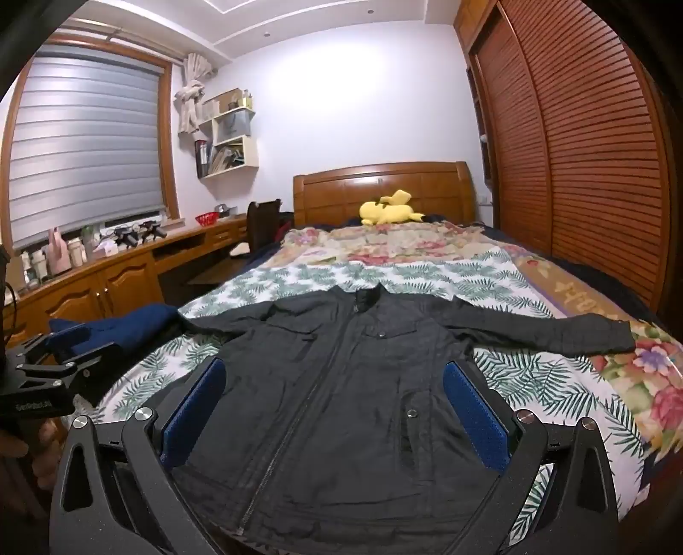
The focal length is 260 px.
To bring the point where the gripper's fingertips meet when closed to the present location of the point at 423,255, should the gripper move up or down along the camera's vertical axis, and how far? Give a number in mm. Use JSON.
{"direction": "up", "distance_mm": 170}

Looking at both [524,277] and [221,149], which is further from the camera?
[221,149]

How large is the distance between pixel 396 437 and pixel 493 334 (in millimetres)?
290

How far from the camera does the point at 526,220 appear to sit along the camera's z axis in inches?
44.19

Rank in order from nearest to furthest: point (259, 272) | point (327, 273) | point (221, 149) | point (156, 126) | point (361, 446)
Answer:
point (361, 446) → point (327, 273) → point (259, 272) → point (156, 126) → point (221, 149)

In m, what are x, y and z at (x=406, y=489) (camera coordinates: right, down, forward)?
(0.074, 0.209, 0.199)

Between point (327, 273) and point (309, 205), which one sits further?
point (309, 205)

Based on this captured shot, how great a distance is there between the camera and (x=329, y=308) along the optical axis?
2.261 feet

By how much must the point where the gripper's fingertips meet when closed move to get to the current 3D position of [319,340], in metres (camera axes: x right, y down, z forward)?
(-0.032, 0.086, 0.428)

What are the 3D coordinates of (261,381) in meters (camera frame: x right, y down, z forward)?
(-0.124, 0.166, 0.416)

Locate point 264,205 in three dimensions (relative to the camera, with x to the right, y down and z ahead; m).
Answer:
(-0.443, -0.497, 1.572)

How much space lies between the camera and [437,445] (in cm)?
24.6

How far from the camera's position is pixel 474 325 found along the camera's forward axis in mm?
463

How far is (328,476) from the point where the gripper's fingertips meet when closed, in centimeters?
19.7

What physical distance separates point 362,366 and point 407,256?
0.864m

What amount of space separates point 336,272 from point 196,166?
1894 millimetres

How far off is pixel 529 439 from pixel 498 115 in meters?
1.854

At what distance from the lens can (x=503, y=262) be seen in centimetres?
80.3

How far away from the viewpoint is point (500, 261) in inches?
32.21

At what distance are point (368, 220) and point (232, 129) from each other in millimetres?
1451

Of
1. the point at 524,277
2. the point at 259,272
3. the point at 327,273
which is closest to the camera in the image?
the point at 524,277

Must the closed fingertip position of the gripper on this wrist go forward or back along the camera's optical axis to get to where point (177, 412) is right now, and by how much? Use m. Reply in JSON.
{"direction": "back", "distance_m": 0.060}

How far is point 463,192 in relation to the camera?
1.815 metres

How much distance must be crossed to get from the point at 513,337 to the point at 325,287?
63.0 centimetres

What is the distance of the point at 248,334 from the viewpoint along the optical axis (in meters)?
0.569

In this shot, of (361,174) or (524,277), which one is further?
(361,174)

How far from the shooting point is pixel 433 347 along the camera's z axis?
445mm
